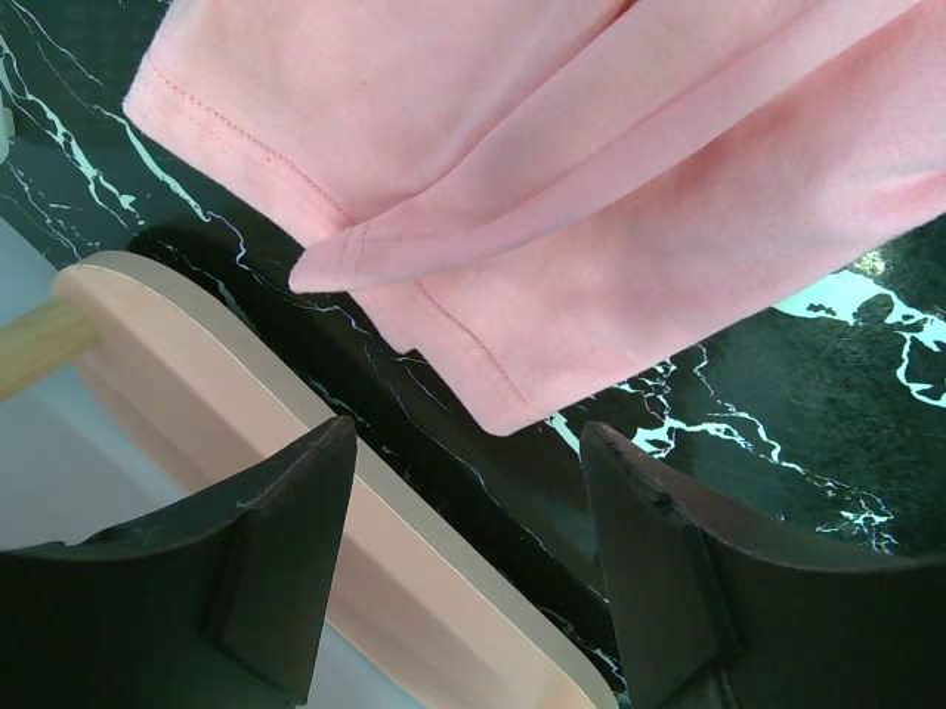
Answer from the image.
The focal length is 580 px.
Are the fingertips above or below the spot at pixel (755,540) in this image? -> Above.
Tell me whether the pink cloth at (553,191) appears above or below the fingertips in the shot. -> Above.
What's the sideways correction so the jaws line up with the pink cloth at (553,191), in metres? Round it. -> 0.02 m to the right.
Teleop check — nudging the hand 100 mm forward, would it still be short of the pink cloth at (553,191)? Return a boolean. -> False
